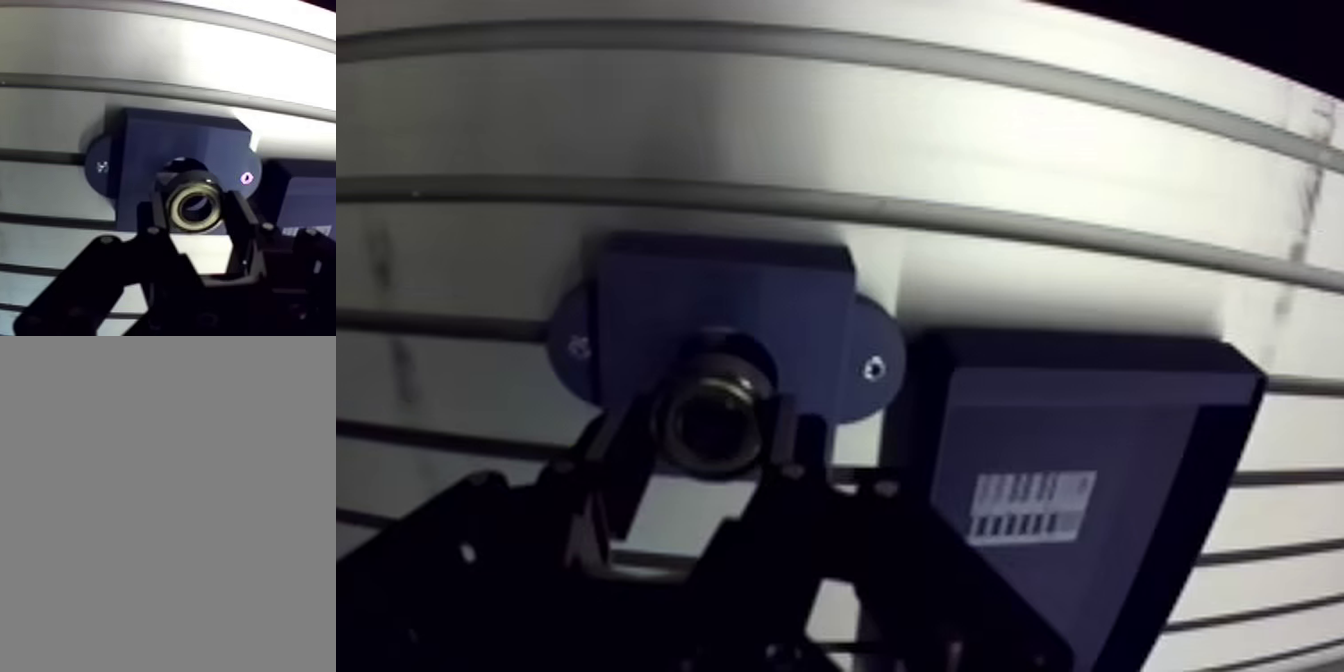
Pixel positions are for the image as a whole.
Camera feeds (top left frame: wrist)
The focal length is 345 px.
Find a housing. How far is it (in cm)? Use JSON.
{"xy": [183, 143], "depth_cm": 19.6}
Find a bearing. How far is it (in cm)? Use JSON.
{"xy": [195, 206], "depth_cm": 18.0}
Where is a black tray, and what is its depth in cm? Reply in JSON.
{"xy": [335, 189], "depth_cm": 21.0}
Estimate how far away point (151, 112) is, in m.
0.203
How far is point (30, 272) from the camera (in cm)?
26.3
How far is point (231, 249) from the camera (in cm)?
26.5
